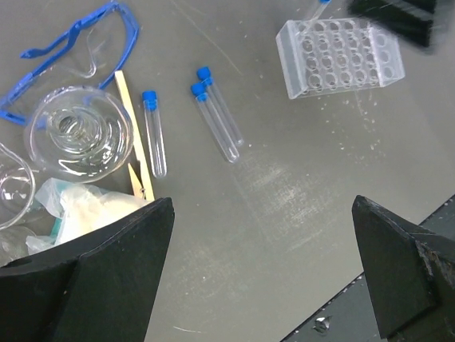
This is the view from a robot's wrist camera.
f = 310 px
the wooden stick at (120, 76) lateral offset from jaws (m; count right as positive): -0.134
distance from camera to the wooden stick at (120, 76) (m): 0.292
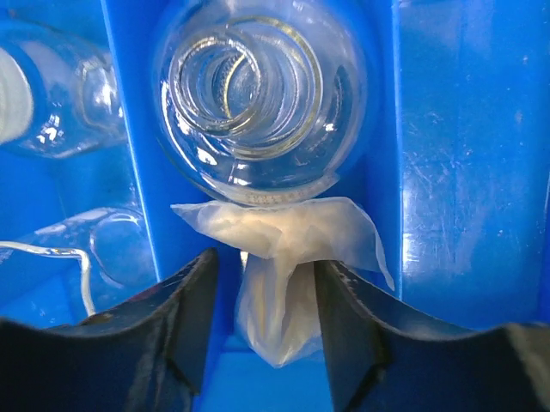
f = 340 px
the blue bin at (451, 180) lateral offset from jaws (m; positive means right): +0.086
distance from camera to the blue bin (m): 0.155
